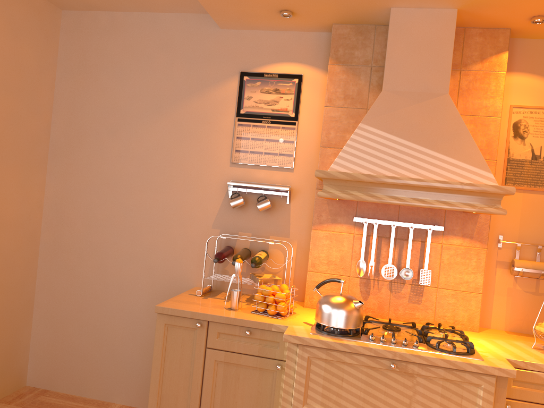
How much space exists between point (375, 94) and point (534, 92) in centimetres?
92

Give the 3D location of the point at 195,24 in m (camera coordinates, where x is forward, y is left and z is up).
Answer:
(3.16, 0.52, 1.21)

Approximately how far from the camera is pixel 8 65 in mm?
2920

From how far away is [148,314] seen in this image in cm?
321

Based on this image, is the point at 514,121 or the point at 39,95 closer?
the point at 514,121

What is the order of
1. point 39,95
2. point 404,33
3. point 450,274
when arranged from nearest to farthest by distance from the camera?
1. point 404,33
2. point 450,274
3. point 39,95

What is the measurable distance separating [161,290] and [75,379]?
91cm

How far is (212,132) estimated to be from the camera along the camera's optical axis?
313cm

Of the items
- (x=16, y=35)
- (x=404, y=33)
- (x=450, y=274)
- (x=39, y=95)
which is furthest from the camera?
(x=39, y=95)

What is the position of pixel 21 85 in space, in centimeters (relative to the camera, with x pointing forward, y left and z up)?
(305, 162, 77)

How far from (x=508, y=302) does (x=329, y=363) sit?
1.26 metres

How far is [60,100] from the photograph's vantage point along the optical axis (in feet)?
11.0

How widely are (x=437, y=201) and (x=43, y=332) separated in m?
2.82

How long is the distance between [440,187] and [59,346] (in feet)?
9.14

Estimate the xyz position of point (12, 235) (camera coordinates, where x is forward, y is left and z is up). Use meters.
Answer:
(3.10, 1.71, -0.21)

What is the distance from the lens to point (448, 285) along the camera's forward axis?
2.70m

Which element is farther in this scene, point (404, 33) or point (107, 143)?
point (107, 143)

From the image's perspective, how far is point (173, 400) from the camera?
2.55 meters

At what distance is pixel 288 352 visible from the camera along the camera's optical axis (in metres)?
2.29

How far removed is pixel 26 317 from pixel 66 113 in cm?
147

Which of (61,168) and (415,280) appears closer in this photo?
(415,280)

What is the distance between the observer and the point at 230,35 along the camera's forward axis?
123 inches

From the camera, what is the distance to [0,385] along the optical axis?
10.3ft
